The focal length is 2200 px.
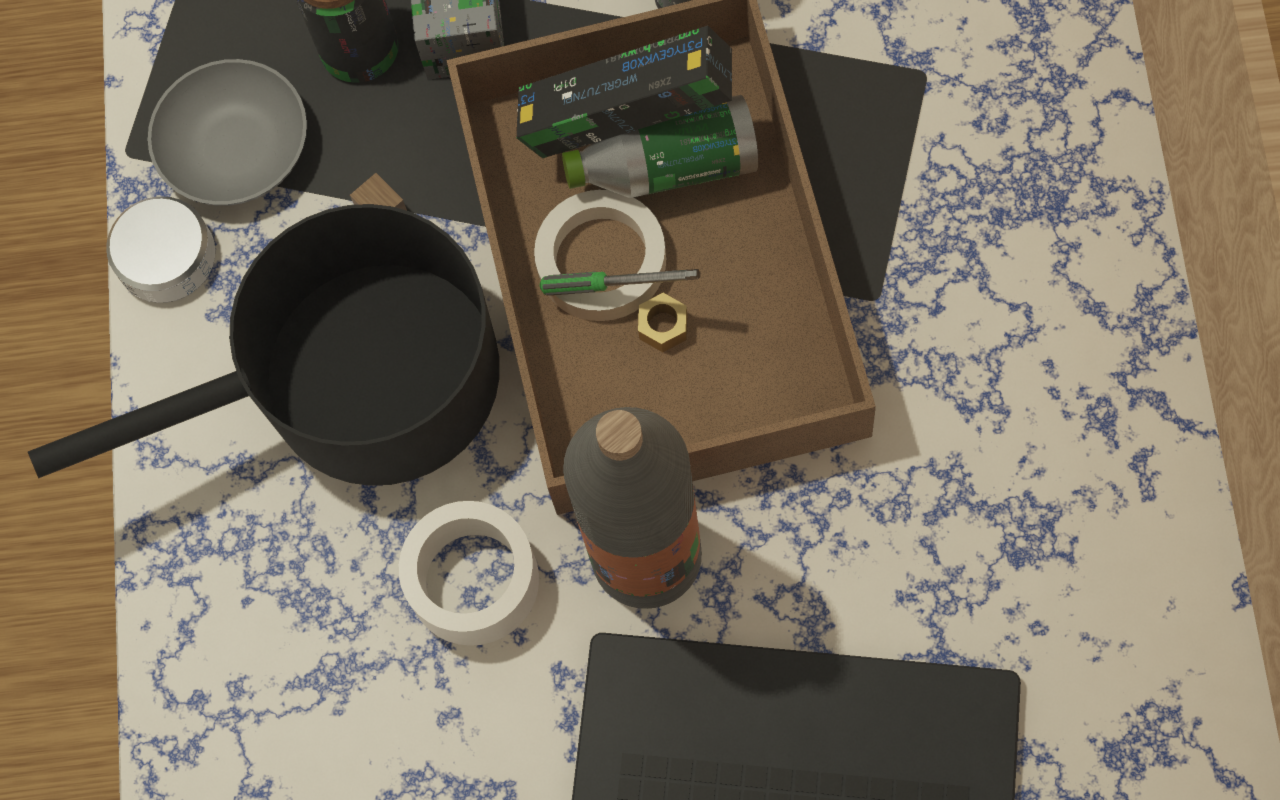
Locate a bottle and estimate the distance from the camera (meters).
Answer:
(670, 153), 1.775 meters

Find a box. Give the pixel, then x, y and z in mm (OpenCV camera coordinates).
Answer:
(625,92), at (-11, -242, 1735)

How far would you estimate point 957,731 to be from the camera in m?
1.673

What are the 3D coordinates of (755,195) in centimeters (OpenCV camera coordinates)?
(9.6, -17.1, 183.8)

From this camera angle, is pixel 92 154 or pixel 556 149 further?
pixel 92 154

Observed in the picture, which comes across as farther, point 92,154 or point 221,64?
point 92,154

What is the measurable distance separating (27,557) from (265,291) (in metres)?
1.150

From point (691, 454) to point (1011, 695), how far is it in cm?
30.5

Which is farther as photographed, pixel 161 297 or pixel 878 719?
pixel 161 297

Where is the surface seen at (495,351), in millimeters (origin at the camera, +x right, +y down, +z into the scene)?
(-116, -39, 1773)

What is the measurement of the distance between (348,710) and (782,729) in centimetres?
33.9

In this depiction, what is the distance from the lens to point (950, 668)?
5.543 ft

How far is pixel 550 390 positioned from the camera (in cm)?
179.2

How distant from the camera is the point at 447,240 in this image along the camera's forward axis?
5.664 feet

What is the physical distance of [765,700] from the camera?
1.690 m

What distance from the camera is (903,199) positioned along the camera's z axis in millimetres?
1832

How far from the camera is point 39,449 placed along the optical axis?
1.655 m

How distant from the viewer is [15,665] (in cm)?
272.8

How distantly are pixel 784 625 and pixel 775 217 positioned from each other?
0.345 m
